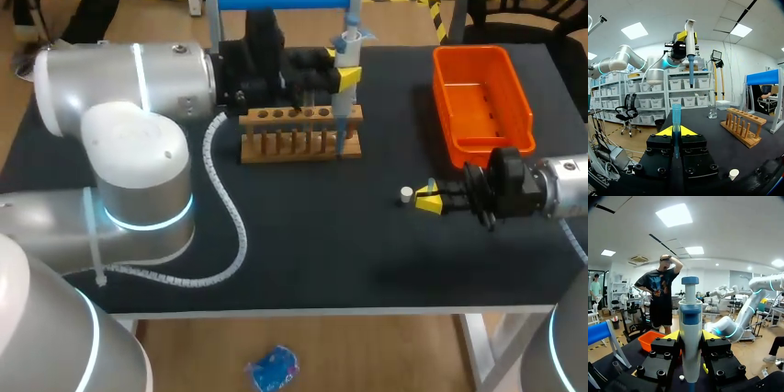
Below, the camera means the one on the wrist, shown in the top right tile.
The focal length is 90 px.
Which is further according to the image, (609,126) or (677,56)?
(609,126)

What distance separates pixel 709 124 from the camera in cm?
44.6

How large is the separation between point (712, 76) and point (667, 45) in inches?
75.18

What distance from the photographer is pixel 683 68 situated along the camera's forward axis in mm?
2244

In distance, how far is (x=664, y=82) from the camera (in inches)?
77.52

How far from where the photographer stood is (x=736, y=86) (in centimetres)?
254.3

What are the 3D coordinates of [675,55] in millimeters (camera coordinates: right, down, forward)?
(-41, -180, 334)

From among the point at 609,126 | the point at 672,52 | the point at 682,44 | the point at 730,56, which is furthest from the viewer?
the point at 730,56

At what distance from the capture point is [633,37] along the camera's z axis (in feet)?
5.57

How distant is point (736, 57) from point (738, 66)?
1.128ft

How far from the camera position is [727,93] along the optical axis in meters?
2.53

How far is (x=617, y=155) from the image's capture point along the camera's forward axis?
521 millimetres

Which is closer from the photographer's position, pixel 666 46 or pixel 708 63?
pixel 666 46

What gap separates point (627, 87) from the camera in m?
1.99

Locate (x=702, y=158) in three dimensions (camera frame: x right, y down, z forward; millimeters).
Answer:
(16, 52, 60)

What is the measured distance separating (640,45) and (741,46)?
3839 mm

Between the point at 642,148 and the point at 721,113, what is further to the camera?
the point at 642,148

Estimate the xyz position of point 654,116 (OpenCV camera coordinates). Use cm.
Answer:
(-81.0, 48.1, 206.0)

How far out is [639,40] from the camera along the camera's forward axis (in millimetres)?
1963

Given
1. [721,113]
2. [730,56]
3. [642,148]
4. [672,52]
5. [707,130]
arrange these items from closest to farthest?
[672,52] → [707,130] → [721,113] → [642,148] → [730,56]

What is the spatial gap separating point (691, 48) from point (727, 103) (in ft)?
2.05

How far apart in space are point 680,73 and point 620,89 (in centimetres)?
175.7

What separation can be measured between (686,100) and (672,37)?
1992 millimetres
